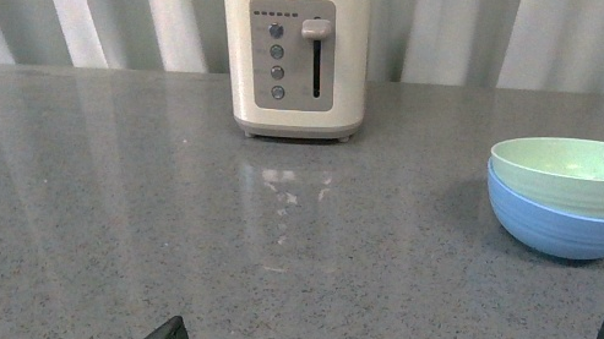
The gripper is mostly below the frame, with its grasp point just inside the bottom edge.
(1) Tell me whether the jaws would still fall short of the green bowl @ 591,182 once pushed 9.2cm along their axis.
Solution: Yes.
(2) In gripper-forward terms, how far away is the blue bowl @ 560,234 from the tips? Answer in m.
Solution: ~0.223m.
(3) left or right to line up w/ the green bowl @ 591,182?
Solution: Right.
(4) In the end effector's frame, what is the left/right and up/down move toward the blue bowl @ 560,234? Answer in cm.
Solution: 14.8cm to the right and 10.6cm down.
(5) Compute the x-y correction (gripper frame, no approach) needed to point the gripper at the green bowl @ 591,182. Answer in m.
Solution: 0.154m to the right and 0.061m down.
